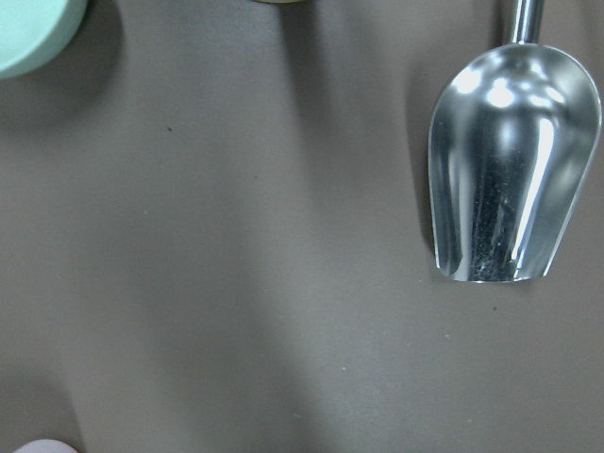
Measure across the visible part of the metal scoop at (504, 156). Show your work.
Real span ≈ 15.9 cm
Edge pixels: (458, 280), (546, 46)
Apparent span = √((546 − 458)² + (280 − 46)²) = 250 px
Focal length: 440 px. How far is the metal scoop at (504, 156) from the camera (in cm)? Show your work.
Distance from the camera = focal length × real span / apparent span = 440 × 15.9 / 250 = 28.0 cm
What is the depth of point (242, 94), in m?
0.291
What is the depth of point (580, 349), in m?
0.313
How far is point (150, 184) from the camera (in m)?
0.299
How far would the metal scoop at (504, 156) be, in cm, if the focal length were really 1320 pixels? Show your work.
Distance from the camera = focal length × real span / apparent span = 1320 × 15.9 / 250 = 84.0 cm
